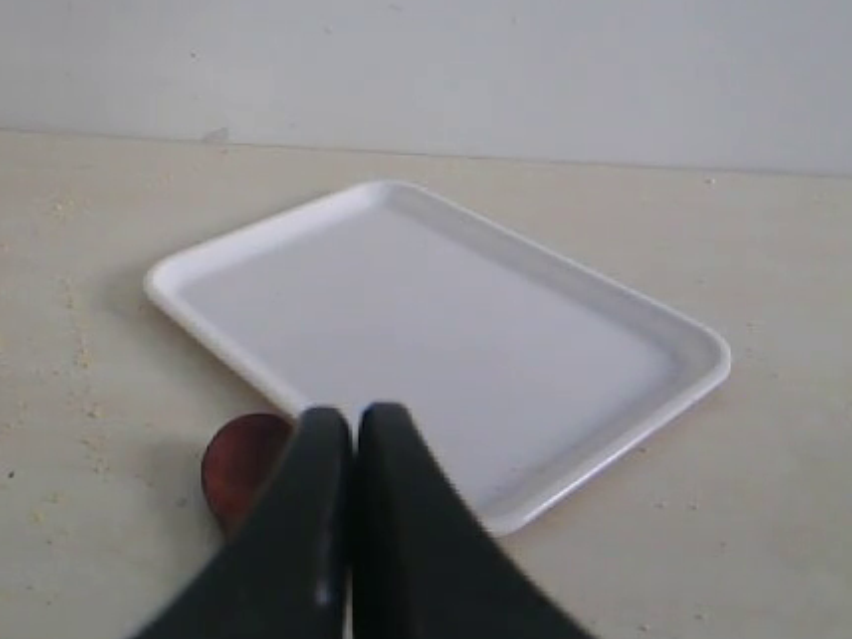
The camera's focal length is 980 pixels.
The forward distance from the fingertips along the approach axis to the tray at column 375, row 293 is 381 millimetres.
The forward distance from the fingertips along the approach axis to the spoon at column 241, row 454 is 233 millimetres.
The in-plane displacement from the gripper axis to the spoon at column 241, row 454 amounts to 44 millimetres left and 155 millimetres down.
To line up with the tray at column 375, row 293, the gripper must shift right.
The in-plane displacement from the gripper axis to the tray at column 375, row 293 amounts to 13 millimetres right and 154 millimetres down.
